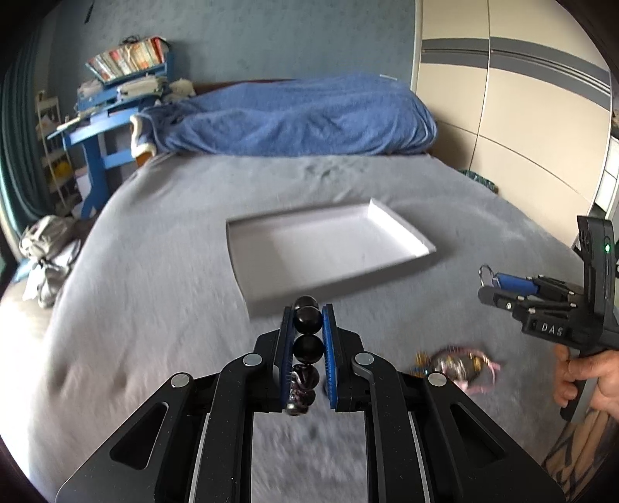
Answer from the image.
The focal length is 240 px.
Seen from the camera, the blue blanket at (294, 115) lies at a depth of 87.6 centimeters.
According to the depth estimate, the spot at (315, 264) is 35.2 centimeters from the camera.
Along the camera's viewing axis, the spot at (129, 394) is 16.7 centimeters out.
